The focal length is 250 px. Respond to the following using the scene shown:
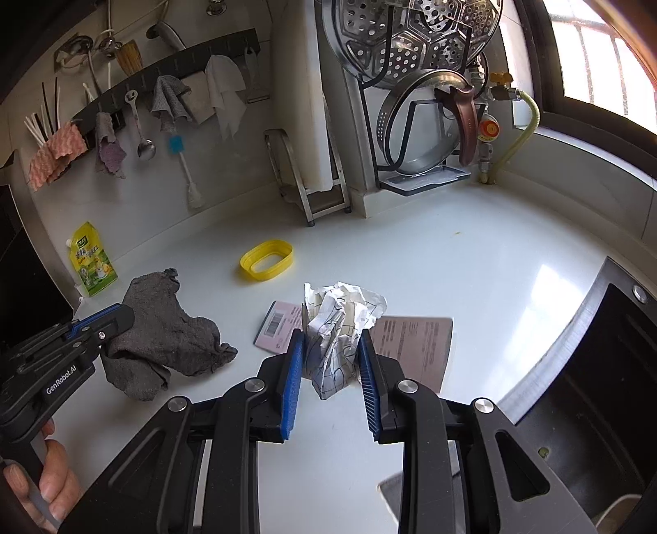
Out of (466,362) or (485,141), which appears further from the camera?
(485,141)

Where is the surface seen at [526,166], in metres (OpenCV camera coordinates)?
(0.382, -0.220, 0.341)

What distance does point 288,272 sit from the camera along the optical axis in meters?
0.33

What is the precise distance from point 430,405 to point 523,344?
18.0 cm

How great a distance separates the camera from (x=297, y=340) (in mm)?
109

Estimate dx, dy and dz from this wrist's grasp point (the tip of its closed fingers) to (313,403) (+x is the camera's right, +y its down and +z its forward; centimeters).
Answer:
(-1.4, 6.3, 5.5)

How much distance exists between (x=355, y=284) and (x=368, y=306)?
163 millimetres

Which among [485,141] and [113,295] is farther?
[113,295]

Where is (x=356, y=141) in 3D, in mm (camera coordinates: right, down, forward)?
(41, -211, 345)

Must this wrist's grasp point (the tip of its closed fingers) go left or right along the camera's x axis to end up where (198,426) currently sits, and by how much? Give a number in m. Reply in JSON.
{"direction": "left", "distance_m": 0.043}

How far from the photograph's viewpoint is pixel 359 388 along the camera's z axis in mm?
188

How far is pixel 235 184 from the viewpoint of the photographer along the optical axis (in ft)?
1.75

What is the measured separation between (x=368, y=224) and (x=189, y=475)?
1.248 ft

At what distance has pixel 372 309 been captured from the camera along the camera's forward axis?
12.4 centimetres

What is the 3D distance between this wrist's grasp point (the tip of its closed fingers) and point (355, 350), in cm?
2.0

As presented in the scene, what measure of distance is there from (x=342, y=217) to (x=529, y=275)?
0.994 feet

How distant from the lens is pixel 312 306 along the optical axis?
121 mm

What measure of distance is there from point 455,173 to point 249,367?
42.1cm

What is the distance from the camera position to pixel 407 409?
0.07 metres

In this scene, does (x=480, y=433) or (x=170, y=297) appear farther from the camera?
(x=170, y=297)

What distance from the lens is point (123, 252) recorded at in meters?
0.48

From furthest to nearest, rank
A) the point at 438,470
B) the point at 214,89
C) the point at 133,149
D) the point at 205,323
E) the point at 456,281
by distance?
the point at 133,149 → the point at 214,89 → the point at 456,281 → the point at 205,323 → the point at 438,470

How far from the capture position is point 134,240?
19.19 inches

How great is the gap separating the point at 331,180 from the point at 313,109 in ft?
0.32

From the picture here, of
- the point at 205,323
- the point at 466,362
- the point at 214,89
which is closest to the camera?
the point at 466,362

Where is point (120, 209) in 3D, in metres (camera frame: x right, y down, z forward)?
(-0.505, -0.170, 0.436)

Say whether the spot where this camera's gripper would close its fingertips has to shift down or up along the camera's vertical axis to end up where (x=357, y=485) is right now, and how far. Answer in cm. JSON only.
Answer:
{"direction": "down", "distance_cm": 10.2}
